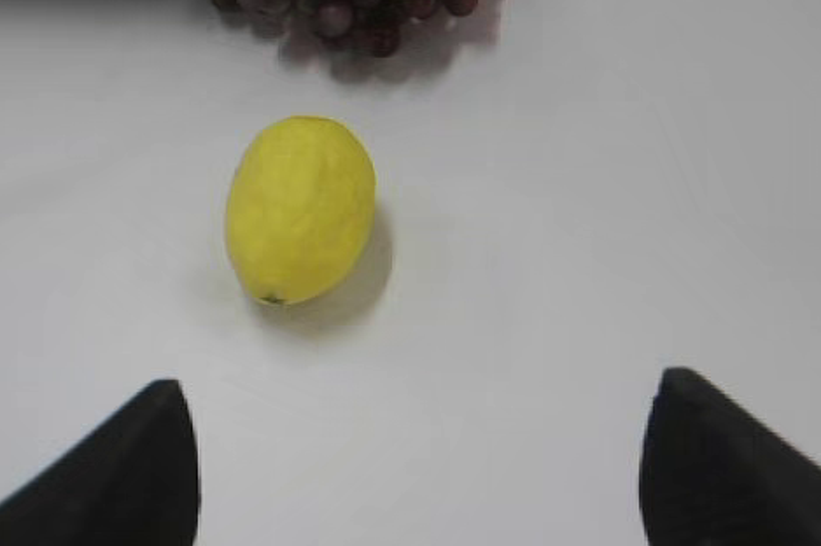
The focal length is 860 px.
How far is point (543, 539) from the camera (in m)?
0.319
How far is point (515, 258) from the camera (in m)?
0.379
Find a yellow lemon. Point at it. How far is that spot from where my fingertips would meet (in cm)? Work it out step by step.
Where the fingertips would meet: at (426, 445), depth ≈ 12.1 cm
Yellow lemon: at (303, 188), depth ≈ 32.1 cm
Forward = object depth - fingertip depth = 32.1 - 12.1 = 20.0 cm
Right of the fingertips ≈ -4.8 cm
Down from the fingertips ≈ -5.5 cm
Straight-line distance = √(forward² + right² + down²) = √(20.0² + (-4.8)² + (-5.5)²) = 21.3 cm
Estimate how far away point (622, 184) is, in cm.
40.4
